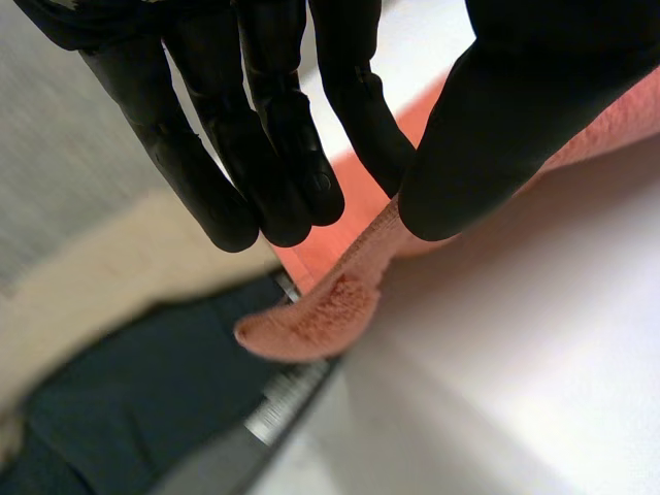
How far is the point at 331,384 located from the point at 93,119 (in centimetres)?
59.3

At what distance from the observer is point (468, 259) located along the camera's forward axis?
12.31 inches

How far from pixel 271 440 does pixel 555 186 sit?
29.2cm

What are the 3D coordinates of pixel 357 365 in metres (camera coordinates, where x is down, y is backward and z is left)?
(0.083, -0.294, -0.019)

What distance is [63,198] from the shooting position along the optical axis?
0.66 metres

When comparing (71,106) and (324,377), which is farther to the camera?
(71,106)

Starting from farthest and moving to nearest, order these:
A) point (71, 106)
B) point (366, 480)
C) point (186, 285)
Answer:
point (71, 106)
point (186, 285)
point (366, 480)

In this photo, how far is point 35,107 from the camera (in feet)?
1.94

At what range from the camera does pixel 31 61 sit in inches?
22.29

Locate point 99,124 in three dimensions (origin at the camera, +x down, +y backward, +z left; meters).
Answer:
(-0.203, -0.643, 0.370)

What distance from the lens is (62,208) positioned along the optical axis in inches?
26.09

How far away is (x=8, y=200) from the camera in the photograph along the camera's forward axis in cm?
61.7

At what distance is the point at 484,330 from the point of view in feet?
0.91

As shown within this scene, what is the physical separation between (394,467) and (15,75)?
0.69m

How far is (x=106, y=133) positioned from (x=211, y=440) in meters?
0.57

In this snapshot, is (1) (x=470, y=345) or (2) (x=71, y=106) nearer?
(1) (x=470, y=345)

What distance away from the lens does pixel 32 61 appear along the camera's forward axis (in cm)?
56.7

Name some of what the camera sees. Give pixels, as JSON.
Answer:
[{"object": "dark garment", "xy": [134, 402]}]
